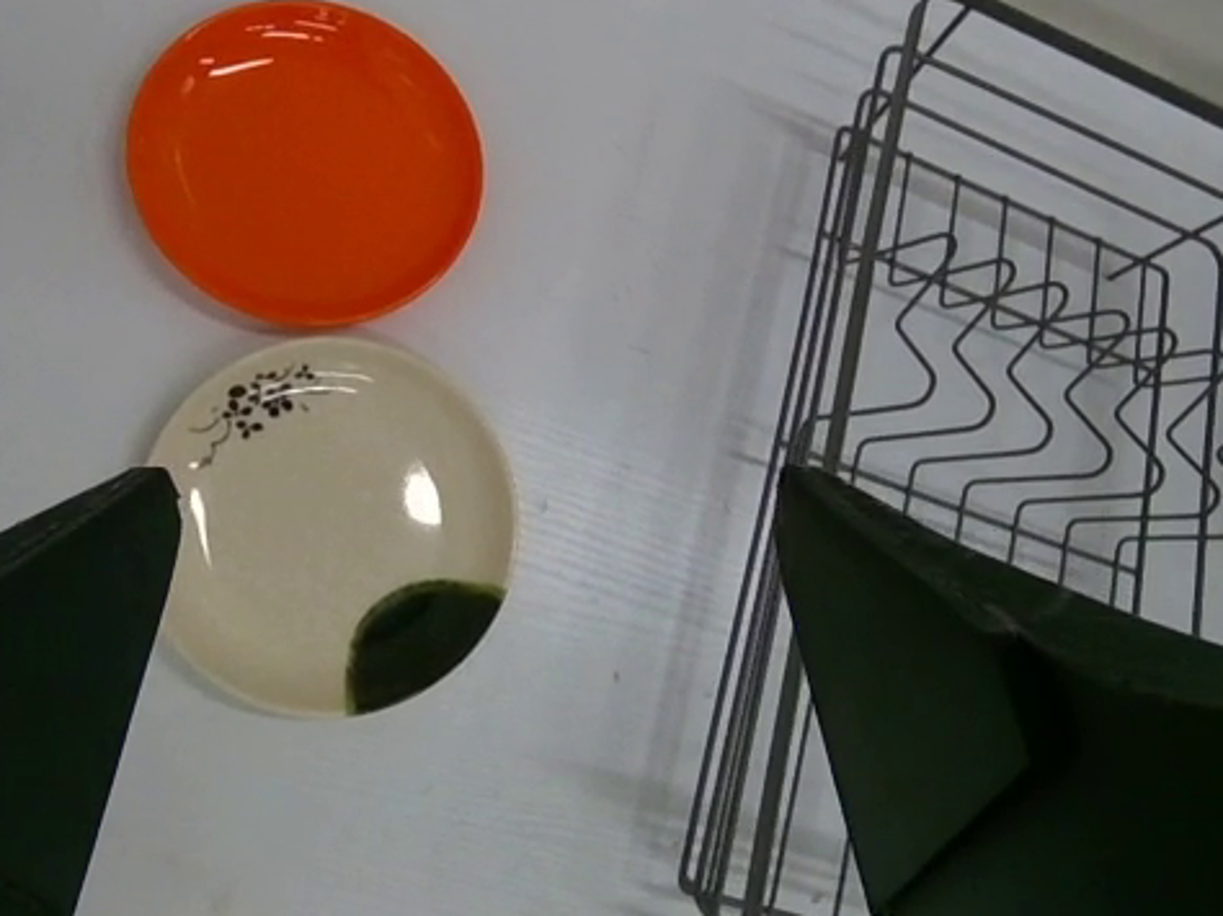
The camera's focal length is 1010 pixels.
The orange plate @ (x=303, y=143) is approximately 0.152 m in width.
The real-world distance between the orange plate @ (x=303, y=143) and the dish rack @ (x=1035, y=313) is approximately 0.391 m.
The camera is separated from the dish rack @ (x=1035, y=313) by 0.538 m.
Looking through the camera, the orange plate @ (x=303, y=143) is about 0.447 m away.
